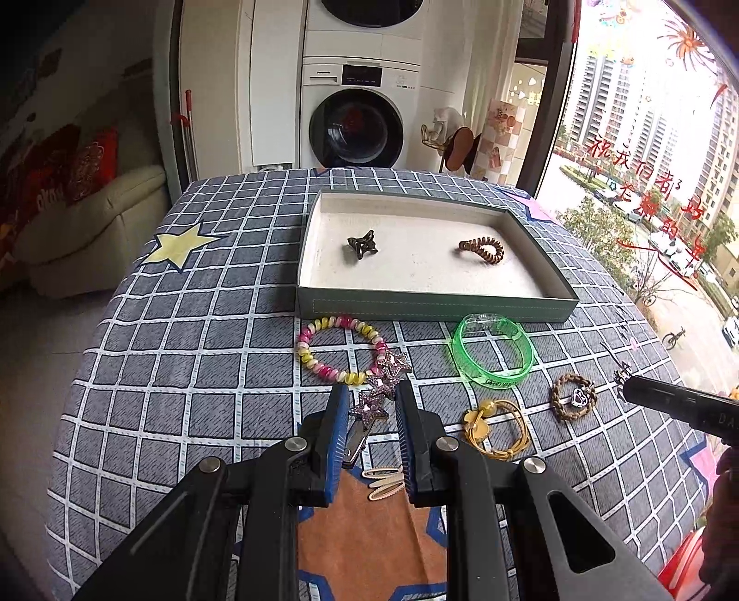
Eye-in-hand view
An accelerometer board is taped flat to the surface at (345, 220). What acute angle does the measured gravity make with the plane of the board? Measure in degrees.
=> 88
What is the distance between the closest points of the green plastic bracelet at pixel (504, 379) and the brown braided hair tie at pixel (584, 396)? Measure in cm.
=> 2.7
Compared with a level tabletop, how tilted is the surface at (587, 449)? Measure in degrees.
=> 0
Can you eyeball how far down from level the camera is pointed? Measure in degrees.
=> 43
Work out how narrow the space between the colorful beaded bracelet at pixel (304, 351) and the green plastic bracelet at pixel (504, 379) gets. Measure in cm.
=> 5.4
